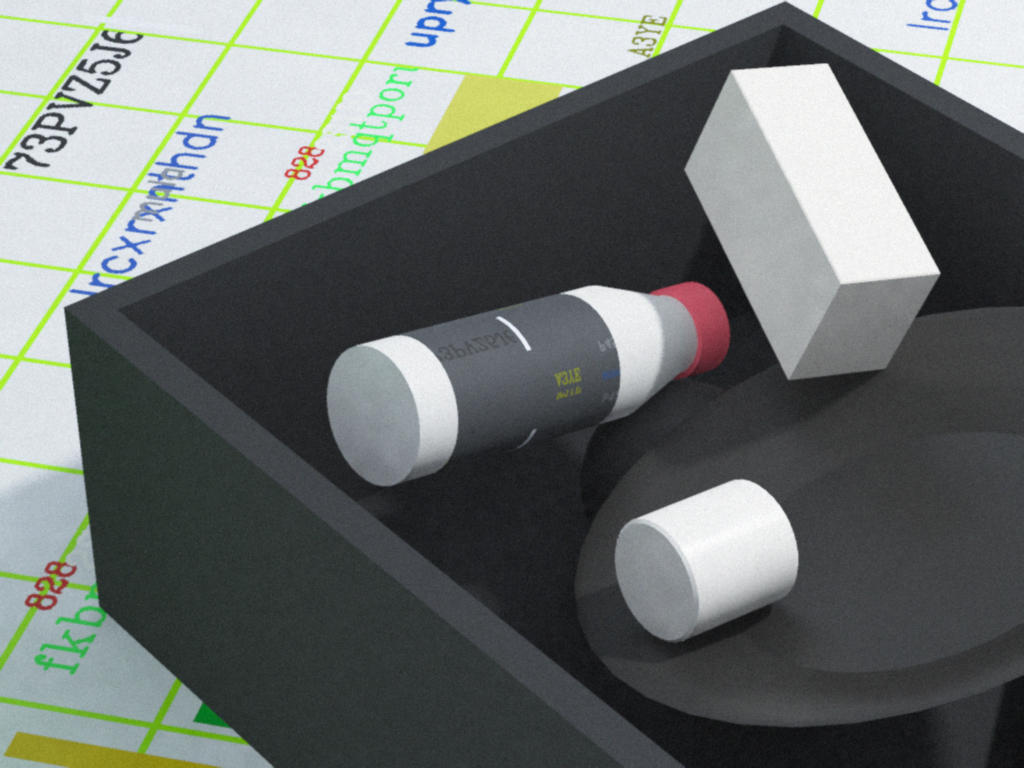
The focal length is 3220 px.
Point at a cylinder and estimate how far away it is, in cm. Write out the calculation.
Position in the image: (706, 560)
Edges: (623, 594), (790, 527)
Size in the image = √((790 − 623)² + (594 − 527)²) = 180 px
Real size ≈ 5.3 cm
Depth = focal length × real size ÷ size in the image = 3220 × 5.3 ÷ 180 = 94.8 cm
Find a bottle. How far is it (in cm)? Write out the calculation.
Position in the image: (516, 376)
Edges: (511, 306), (546, 439)
Size in the image = √((546 − 511)² + (439 − 306)²) = 138 px
Real size ≈ 4.2 cm
Depth = focal length × real size ÷ size in the image = 3220 × 4.2 ÷ 138 = 98.0 cm
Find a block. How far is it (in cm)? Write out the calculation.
Position in the image: (810, 221)
Edges: (736, 70), (884, 367)
Size in the image = √((884 − 736)² + (367 − 70)²) = 332 px
Real size ≈ 10.5 cm
Depth = focal length × real size ÷ size in the image = 3220 × 10.5 ÷ 332 = 101.8 cm
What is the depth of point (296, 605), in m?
0.940
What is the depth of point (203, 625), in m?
0.999
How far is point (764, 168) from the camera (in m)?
1.008
